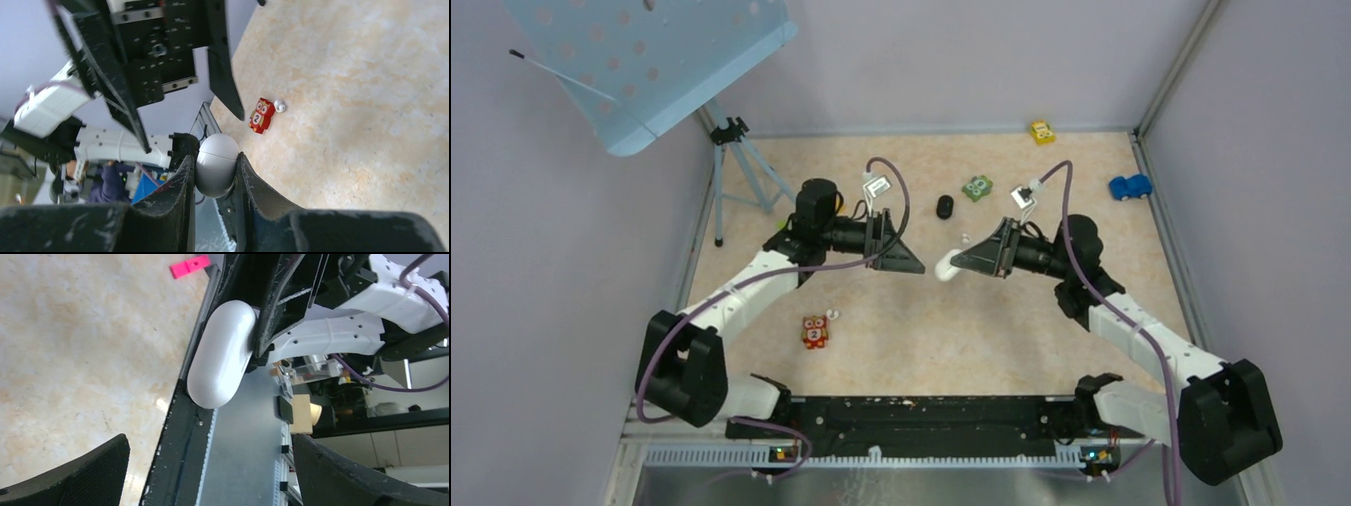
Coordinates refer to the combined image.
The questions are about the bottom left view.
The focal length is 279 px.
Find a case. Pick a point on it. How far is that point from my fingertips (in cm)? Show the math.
Where the fingertips would meet: at (211, 441), depth ≈ 14.9 cm
Case: at (222, 354), depth ≈ 15.5 cm
Forward = object depth - fingertip depth = 15.5 - 14.9 = 0.6 cm
Right of the fingertips ≈ 0.6 cm
Down from the fingertips ≈ -4.8 cm
Distance = √(forward² + right² + down²) = √(0.6² + 0.6² + (-4.8)²) = 4.9 cm
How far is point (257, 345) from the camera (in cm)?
16.5
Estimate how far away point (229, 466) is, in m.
0.606
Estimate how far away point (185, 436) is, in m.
0.493
